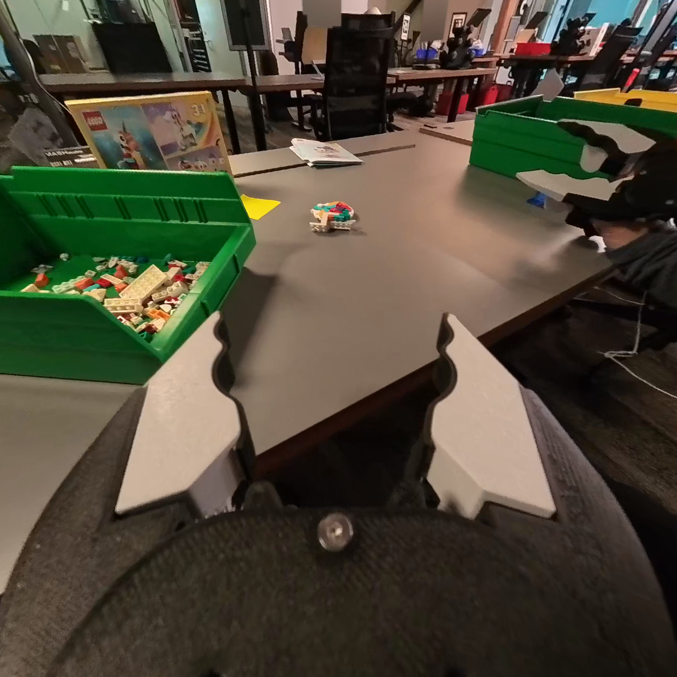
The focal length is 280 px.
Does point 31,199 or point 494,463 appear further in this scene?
point 31,199

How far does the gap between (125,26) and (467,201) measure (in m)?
3.344

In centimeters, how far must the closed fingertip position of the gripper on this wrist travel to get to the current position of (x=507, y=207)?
48.9

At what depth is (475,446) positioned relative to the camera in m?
0.069

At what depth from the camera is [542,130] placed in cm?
50.4

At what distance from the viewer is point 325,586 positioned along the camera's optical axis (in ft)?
0.144

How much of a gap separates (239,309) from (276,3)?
7501mm

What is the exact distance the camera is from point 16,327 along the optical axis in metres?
0.179

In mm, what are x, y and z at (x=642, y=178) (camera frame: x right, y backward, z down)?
(327, -306, -172)

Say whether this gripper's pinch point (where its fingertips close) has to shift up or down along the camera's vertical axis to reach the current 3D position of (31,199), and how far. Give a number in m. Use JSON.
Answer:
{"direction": "up", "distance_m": 0.145}

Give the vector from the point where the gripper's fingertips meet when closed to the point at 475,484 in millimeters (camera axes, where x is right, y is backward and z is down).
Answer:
(30, 91, 47)

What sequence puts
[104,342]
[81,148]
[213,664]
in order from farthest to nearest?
[81,148]
[104,342]
[213,664]

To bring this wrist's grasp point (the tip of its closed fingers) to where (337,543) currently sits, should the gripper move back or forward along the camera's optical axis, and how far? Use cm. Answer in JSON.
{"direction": "back", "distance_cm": 10.0}

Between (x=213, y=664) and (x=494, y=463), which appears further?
(x=494, y=463)

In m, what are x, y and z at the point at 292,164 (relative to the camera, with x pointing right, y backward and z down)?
(-0.107, -0.657, -0.402)

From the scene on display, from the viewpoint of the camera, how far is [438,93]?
16.119 feet

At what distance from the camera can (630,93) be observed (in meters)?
0.747

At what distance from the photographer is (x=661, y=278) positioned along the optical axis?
1.050 feet

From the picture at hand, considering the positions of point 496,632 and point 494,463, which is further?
point 494,463

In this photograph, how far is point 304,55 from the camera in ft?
7.216

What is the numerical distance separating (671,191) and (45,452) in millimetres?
603

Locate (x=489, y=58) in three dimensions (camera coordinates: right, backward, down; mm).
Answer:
(2366, -4458, -4403)

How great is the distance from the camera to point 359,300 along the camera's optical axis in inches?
12.30

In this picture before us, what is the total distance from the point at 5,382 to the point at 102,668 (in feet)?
1.036

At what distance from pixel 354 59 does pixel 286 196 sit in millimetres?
2012

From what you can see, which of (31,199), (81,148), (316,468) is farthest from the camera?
(316,468)

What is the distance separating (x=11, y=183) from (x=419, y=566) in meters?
0.512
